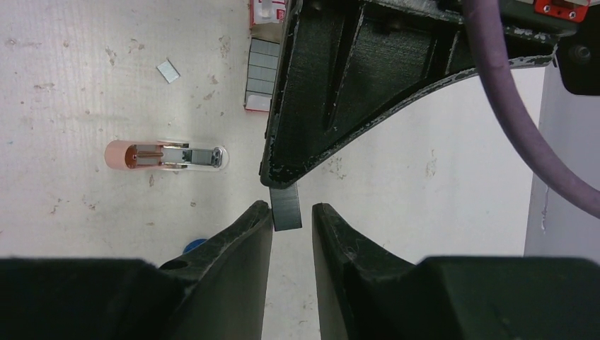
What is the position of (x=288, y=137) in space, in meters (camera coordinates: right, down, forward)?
(-0.004, -0.013, 0.125)

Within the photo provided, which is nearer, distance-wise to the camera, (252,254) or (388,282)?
(388,282)

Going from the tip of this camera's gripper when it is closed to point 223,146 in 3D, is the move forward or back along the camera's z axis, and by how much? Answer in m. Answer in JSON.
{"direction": "forward", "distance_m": 0.160}

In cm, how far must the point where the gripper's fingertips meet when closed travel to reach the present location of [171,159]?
17.0

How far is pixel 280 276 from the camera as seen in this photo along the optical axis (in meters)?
0.349

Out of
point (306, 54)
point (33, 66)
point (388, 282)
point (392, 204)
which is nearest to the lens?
point (388, 282)

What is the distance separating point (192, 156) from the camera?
0.283 m

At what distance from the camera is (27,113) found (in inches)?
9.90

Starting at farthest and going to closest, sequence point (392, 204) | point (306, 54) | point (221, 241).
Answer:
1. point (392, 204)
2. point (306, 54)
3. point (221, 241)

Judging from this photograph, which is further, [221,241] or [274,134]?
[274,134]

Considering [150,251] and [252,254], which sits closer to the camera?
[252,254]

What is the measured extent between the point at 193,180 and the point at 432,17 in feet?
0.844

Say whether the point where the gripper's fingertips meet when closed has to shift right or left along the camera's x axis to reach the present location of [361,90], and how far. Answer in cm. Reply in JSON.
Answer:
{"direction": "right", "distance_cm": 2.8}

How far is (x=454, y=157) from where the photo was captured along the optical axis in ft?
1.373

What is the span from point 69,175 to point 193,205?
0.108 m

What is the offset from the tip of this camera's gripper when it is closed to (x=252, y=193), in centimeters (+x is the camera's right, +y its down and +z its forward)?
(-4.4, 0.7, 17.7)

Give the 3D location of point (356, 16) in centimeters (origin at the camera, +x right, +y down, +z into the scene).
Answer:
(2.0, -5.3, 10.6)

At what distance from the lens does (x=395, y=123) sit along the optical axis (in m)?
0.378

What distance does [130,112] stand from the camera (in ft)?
0.910

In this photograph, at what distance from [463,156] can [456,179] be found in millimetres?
33

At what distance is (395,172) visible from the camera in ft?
1.269

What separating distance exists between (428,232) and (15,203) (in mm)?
451

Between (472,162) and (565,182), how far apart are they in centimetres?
38.5

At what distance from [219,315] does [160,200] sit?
0.264 meters

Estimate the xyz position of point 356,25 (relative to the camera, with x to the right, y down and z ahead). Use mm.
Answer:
(21, -50, 106)

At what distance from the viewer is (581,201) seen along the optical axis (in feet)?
0.292

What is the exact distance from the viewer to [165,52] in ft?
0.922
